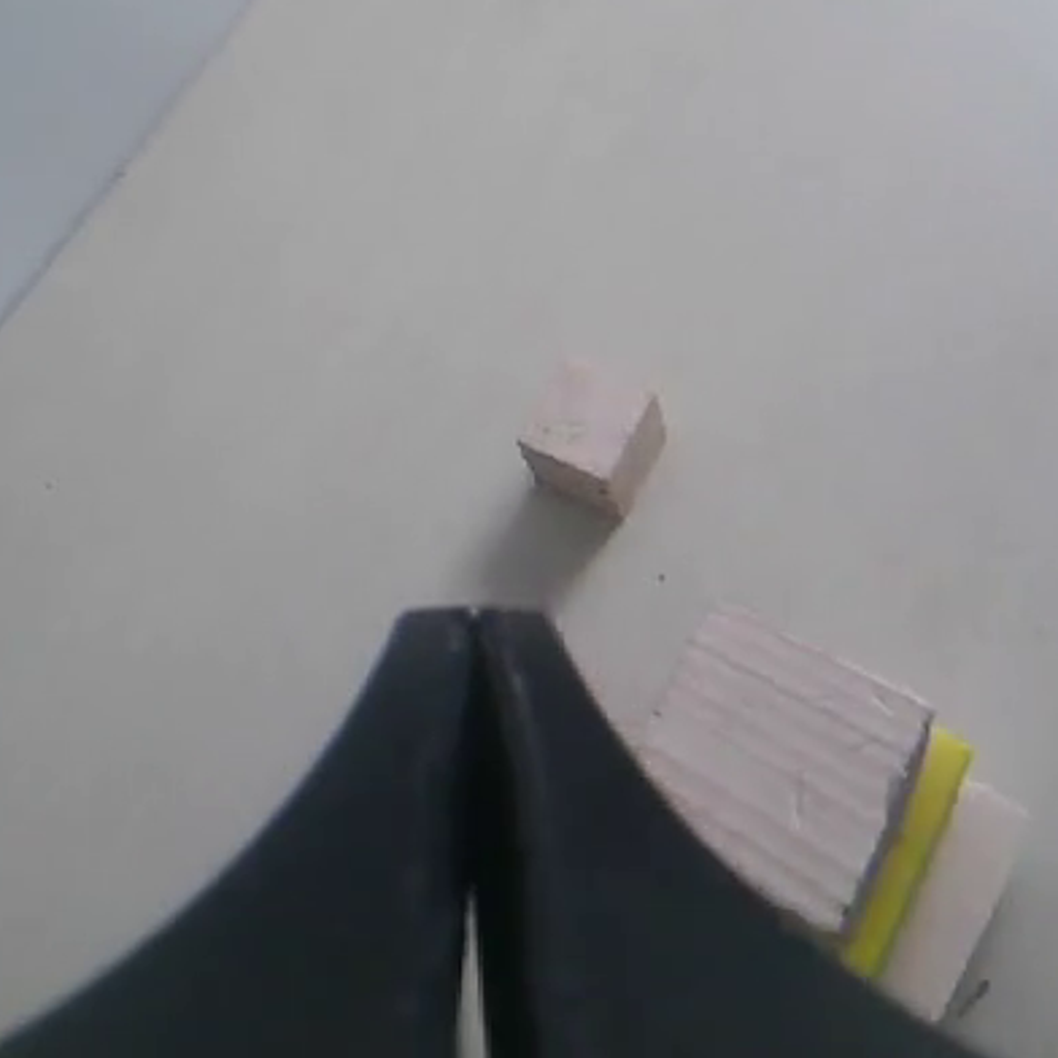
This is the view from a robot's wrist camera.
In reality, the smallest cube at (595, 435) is 5 centimetres wide.
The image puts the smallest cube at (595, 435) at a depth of 48 centimetres.
